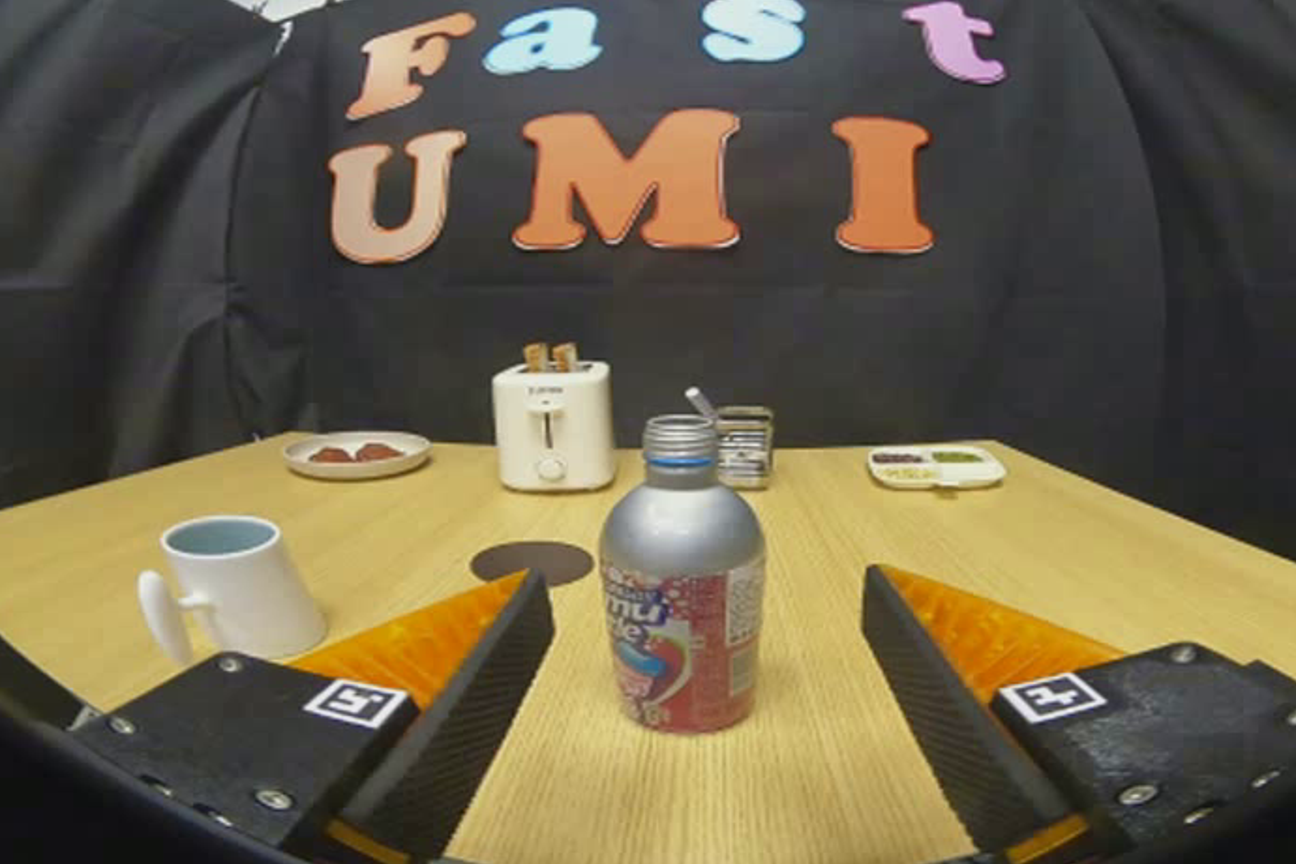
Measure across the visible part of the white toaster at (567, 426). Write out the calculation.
Real span ≈ 13.3 cm
Edge pixels: (497, 431), (611, 423)
Apparent span = √((611 − 497)² + (431 − 423)²) = 114 px
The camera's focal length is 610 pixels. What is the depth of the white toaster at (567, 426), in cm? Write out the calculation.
Depth = focal length × real span / apparent span = 610 × 13.3 / 114 = 71.2 cm
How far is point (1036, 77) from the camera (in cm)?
81.1
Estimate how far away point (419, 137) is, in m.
0.929
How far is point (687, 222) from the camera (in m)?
0.899
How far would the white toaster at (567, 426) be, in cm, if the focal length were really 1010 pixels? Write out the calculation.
Depth = focal length × real span / apparent span = 1010 × 13.3 / 114 = 117.8 cm
